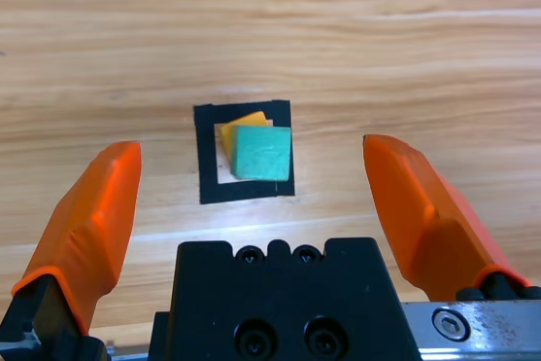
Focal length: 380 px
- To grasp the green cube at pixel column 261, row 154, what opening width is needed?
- 4.2cm
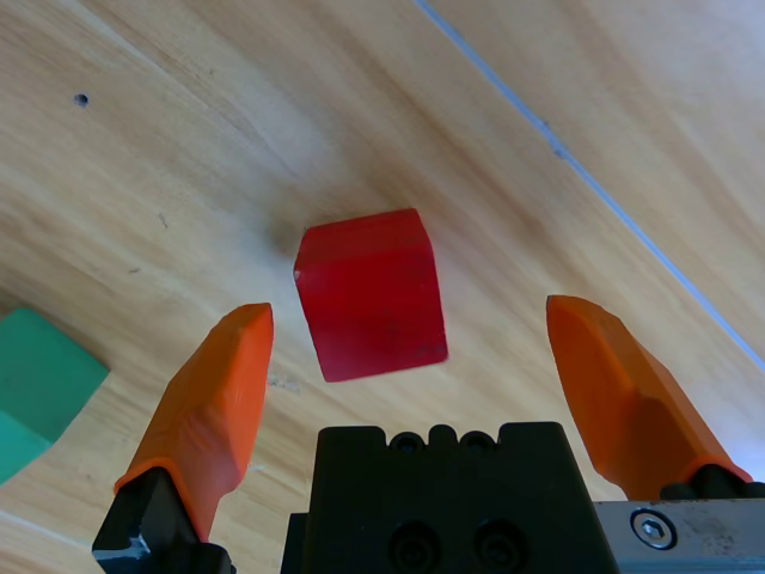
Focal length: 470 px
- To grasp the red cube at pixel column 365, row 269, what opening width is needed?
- 3.9cm
